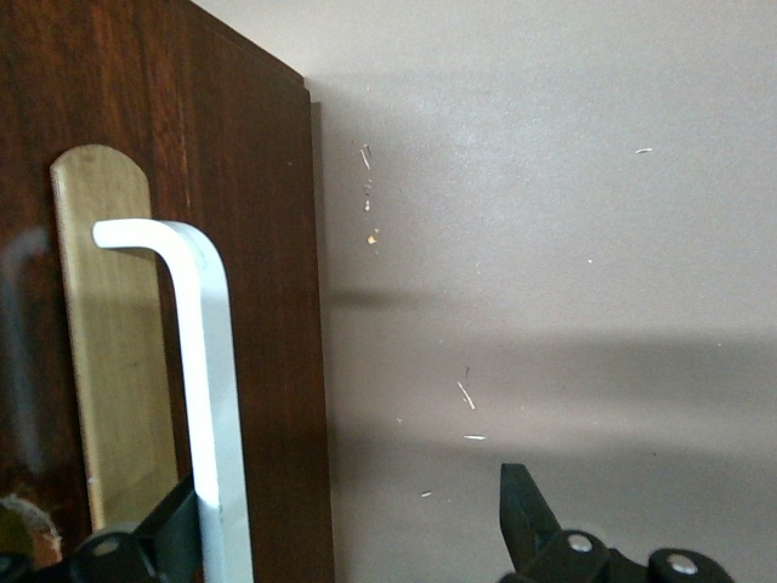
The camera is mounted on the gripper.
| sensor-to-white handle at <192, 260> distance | 4.8 in |
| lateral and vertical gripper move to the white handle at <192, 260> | 1.6 in left, 3.0 in up |
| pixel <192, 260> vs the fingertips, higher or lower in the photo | higher |
